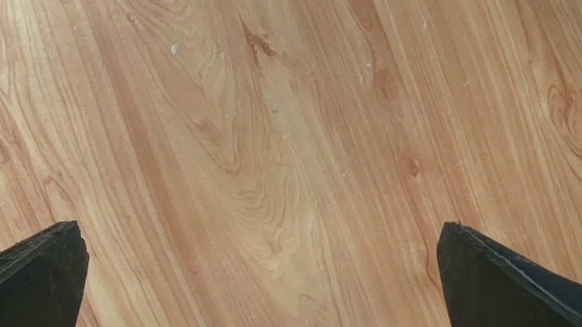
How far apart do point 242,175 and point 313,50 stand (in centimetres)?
7.9

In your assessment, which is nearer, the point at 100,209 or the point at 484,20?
the point at 100,209

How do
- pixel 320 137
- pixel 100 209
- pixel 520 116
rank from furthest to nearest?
pixel 520 116
pixel 320 137
pixel 100 209

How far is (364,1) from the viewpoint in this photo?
347 millimetres

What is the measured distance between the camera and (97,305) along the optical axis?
1.063 feet

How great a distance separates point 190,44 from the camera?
1.080ft

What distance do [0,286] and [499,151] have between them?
0.32 meters

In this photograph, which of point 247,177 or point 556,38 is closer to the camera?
point 247,177

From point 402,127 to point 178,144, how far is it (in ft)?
0.41

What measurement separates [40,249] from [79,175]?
20.8 centimetres

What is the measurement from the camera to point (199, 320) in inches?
13.18

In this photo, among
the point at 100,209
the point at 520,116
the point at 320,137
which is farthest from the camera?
the point at 520,116

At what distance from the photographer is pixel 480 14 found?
36.1 centimetres

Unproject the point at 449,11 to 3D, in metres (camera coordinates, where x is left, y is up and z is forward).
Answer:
(-0.090, 0.087, 0.358)

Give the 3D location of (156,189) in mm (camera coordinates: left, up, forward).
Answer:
(72, -14, 328)

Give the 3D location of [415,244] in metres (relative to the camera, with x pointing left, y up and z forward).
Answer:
(-0.071, -0.046, 0.358)

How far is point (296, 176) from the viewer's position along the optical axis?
0.34m

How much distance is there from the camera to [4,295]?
103 mm

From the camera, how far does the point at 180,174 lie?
0.33 meters

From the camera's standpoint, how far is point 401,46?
1.157 ft

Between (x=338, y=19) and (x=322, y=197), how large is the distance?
9.9 centimetres

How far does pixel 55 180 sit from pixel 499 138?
0.25 meters
